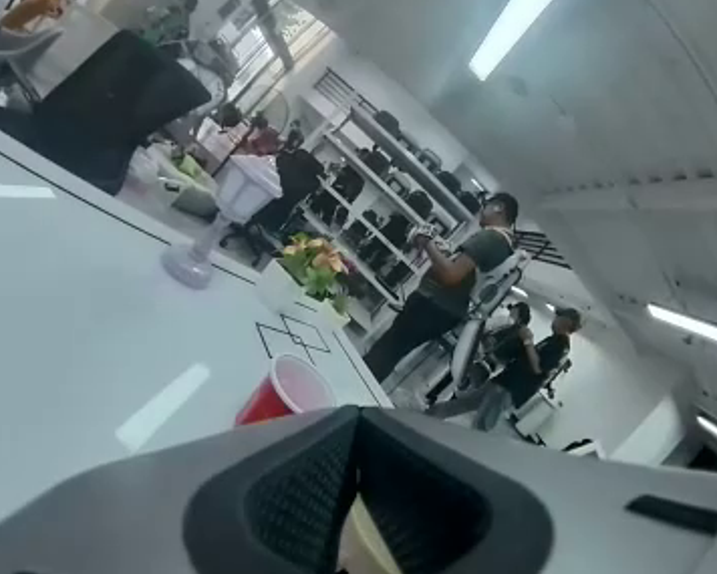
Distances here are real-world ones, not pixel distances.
est. distance the spot at pixel column 508, row 67 to the spot at pixel column 224, row 272 = 2.91 metres
which farther the spot at pixel column 619, row 107 or the spot at pixel column 224, row 272 = the spot at pixel column 619, row 107
more distant: the spot at pixel column 361, row 162 or the spot at pixel column 508, row 67 = the spot at pixel column 361, row 162
range the spot at pixel column 325, row 462 to the spot at pixel column 361, row 162 = 3.40 metres
the spot at pixel column 405, row 133-the spot at pixel column 325, row 462 closer to camera = the spot at pixel column 325, row 462
the spot at pixel column 75, row 319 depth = 0.20 metres
the spot at pixel column 75, row 319 to the spot at pixel column 405, row 133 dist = 3.57 metres
